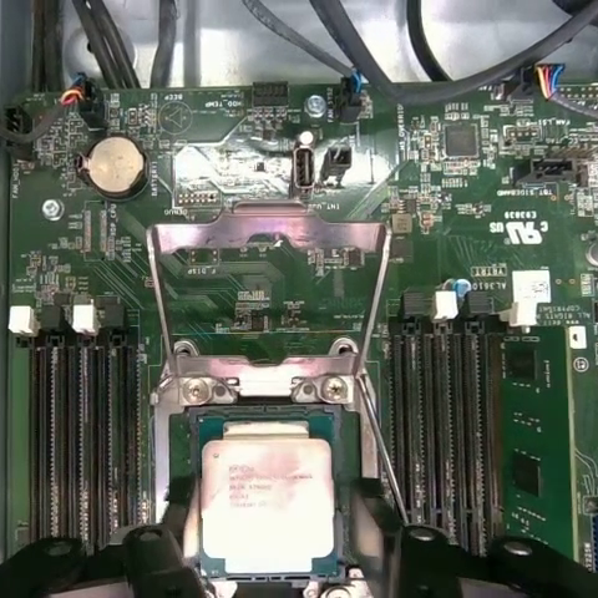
What gripper opening do I need for the chip at [461, 140], in inches? Digits only. Answer: 0.5
For this image, determine the depth of the chip at [461, 140]. [inches] Digits only. Answer: 6.9
What's the distance to the motherboard at [502, 349] from the camera position, in inches? Digits only. Answer: 6.3
